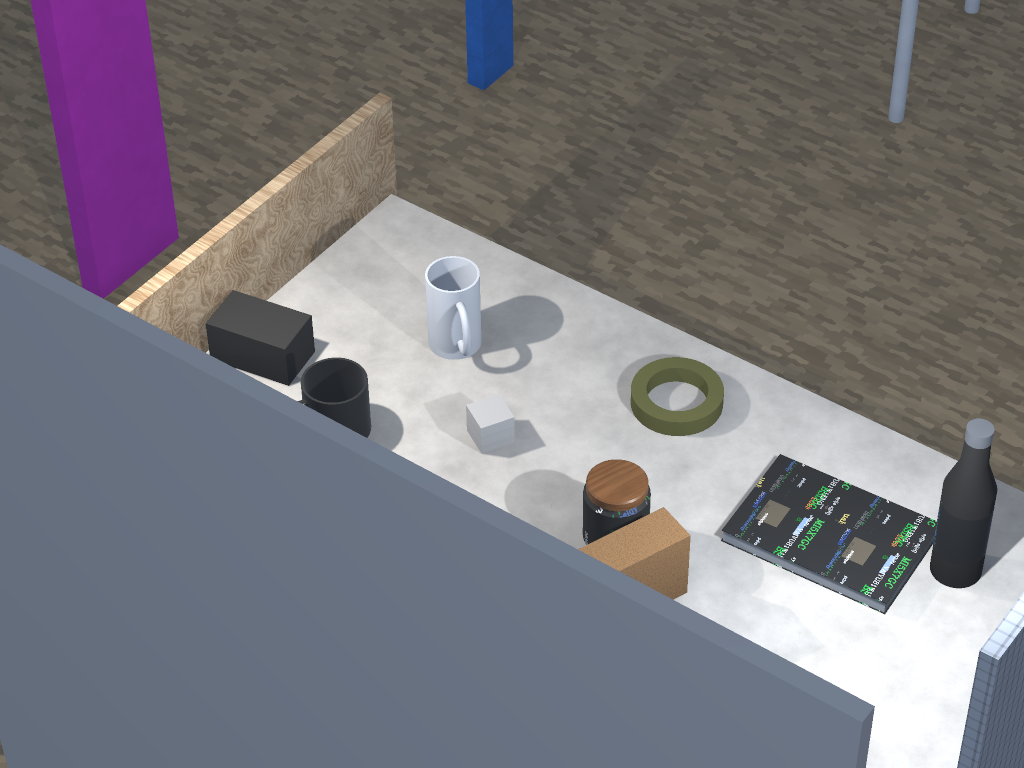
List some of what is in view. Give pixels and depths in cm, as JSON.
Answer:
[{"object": "jar", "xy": [613, 498], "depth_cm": 277.9}]

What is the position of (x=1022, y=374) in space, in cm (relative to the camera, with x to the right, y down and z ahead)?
(83.2, -1.5, 398.9)

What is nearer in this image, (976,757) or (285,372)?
(976,757)

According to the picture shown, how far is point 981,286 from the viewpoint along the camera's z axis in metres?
4.142

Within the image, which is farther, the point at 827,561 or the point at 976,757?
the point at 827,561

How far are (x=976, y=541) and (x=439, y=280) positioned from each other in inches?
29.75

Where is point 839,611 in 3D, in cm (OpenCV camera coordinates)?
(37.2, 25.8, 278.2)

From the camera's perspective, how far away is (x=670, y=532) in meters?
2.738

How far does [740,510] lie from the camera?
286.9 cm

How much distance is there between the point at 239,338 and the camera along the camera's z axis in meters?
3.034

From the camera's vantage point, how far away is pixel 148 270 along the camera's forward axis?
4.195m

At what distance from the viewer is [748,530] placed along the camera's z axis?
9.339 ft

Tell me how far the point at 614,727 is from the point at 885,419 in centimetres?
180.9

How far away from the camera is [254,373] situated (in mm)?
3067

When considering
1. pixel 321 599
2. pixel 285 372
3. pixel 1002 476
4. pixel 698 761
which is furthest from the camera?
pixel 1002 476

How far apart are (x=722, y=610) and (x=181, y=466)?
70.5cm

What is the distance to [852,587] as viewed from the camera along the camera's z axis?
278.2 centimetres

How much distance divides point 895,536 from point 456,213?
1.625 metres
